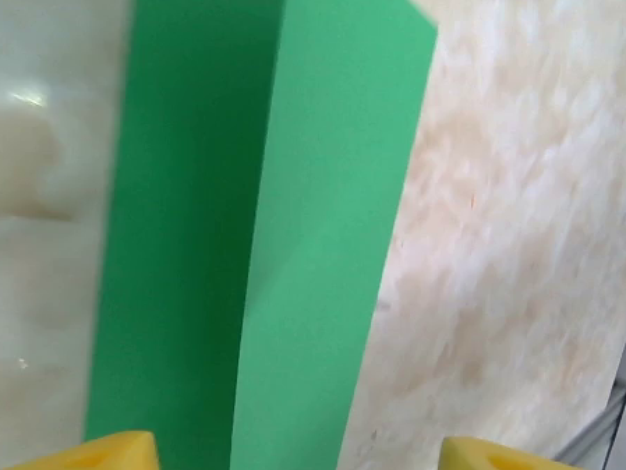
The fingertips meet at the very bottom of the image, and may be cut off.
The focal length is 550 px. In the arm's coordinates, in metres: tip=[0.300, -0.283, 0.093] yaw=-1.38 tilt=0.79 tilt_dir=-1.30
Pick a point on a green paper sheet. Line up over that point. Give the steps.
Green paper sheet: pixel (207, 25)
Where the gripper would land: (94, 311)
Offset right in the image ≈ 0.040 m
Offset up in the image ≈ 0.069 m
Image right, in the arm's axes = (cos(yaw), sin(yaw)) = (cos(-1.38), sin(-1.38)) = (0.190, -0.982)
Image up, in the arm's axes = (-sin(yaw), cos(yaw)) = (0.982, 0.190)
Move = offset right × image right + offset up × image up = 0.040 × (0.190, -0.982) + 0.069 × (0.982, 0.190) = (0.075, -0.026) m
Target = tip + move = (0.300, -0.283) + (0.075, -0.026) = (0.375, -0.309) m
Length of the move = √(0.075² + (-0.026)²) = 0.079 m
Lined up before the move (within 0.02 m)? 0.079 ≥ 0.02, so no
